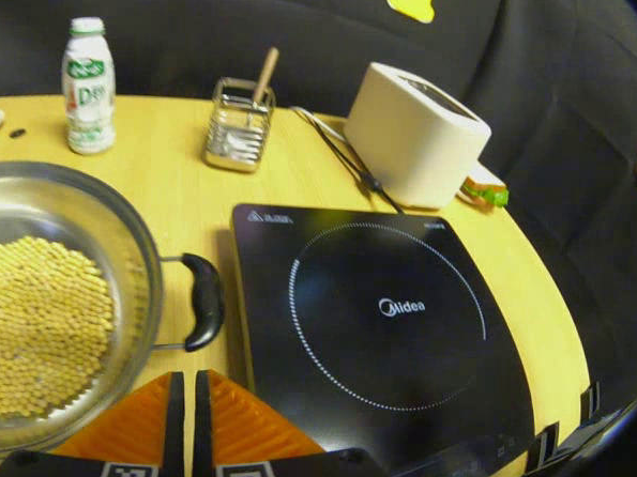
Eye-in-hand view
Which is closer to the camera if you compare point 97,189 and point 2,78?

Point 97,189, I think.

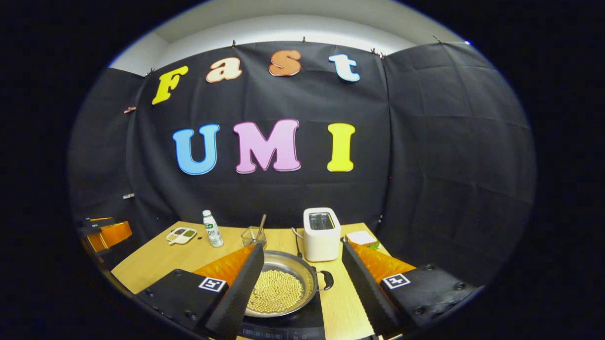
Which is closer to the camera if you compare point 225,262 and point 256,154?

Point 225,262, I think.

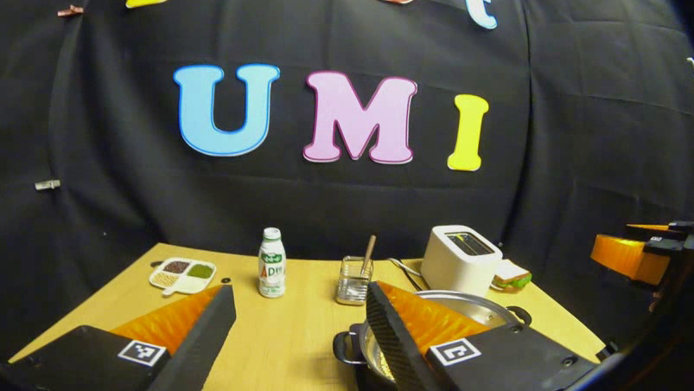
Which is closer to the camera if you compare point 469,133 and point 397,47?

Point 397,47, I think.

